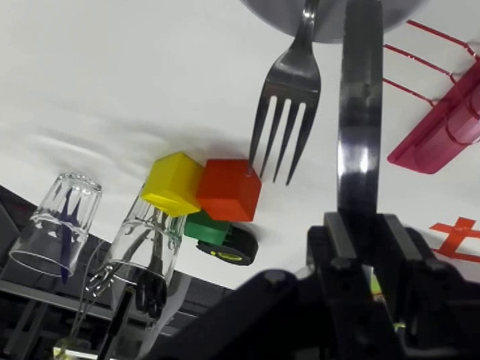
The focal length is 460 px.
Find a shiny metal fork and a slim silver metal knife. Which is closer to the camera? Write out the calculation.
Shiny metal fork: at (292, 78), depth: about 19.8 cm
Slim silver metal knife: at (361, 102), depth: about 16.1 cm
Comparison: 16.1 < 19.8
Closer: slim silver metal knife
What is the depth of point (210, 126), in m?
0.443
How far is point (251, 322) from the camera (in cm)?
10.4
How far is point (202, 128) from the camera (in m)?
0.447
